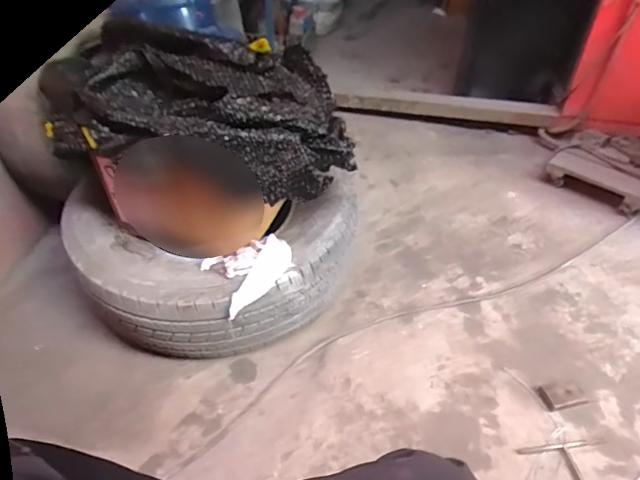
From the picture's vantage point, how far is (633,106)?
1585 millimetres

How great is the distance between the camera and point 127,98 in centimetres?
106.7

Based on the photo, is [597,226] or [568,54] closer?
[597,226]

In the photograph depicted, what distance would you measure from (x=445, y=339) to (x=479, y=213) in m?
0.487

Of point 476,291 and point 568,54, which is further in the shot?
point 568,54

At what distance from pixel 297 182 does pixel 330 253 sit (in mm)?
230

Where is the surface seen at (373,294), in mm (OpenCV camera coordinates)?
(136, 140, 1206)

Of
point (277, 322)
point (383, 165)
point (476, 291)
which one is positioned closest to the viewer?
point (277, 322)

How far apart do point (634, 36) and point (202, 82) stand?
132.2 centimetres

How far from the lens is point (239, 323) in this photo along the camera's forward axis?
1005 millimetres

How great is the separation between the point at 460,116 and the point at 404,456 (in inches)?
59.18

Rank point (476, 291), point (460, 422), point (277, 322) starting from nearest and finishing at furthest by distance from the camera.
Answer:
point (460, 422), point (277, 322), point (476, 291)

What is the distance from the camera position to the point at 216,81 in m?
1.081

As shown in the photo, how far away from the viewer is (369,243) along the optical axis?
134.6cm

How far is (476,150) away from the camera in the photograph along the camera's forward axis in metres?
1.698

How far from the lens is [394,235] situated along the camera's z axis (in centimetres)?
136.7

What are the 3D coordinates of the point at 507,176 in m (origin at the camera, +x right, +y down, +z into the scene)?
(0.618, -0.210, 1.560)

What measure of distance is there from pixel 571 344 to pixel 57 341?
1226 millimetres

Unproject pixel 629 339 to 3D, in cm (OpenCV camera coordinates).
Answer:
(71.5, 23.0, 109.5)

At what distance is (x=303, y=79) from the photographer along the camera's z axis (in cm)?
103.5

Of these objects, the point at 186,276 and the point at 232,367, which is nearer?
the point at 186,276

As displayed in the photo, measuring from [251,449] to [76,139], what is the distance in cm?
72.4

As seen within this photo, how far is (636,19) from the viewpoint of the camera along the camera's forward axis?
1422 millimetres
